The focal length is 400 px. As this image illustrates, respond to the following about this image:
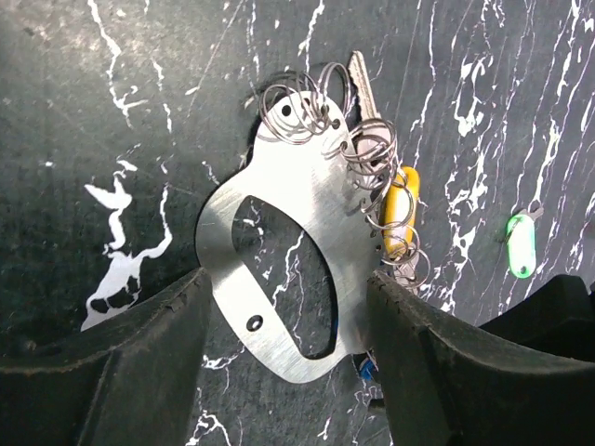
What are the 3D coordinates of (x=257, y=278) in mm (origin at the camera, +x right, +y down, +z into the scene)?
(-17, 23, 166)

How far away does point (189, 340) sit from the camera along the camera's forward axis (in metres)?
0.118

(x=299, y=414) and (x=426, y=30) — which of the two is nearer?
(x=426, y=30)

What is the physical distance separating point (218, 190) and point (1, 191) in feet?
0.207

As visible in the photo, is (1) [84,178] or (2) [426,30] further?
(2) [426,30]

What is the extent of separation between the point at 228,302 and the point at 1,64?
0.345ft

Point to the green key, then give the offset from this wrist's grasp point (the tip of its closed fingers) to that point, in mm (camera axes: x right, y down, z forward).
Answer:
(520, 242), offset (170, -4, 149)

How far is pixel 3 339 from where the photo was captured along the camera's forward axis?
11.3 cm

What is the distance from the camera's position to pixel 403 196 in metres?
0.204

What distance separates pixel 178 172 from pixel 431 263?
17.6 centimetres

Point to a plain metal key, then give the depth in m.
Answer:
[361, 79], 0.168 m

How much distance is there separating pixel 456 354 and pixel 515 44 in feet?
0.760

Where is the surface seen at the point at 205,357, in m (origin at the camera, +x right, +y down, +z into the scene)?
(-0.037, 0.055, 0.162)

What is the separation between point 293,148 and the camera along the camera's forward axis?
0.156m

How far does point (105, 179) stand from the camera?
0.388 ft

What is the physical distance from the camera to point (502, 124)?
9.95 inches

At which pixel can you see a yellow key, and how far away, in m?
(399,208), 0.205 m

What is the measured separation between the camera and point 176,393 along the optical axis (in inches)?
4.16

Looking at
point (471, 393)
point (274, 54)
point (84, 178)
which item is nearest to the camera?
point (471, 393)

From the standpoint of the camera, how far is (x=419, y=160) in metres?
0.210
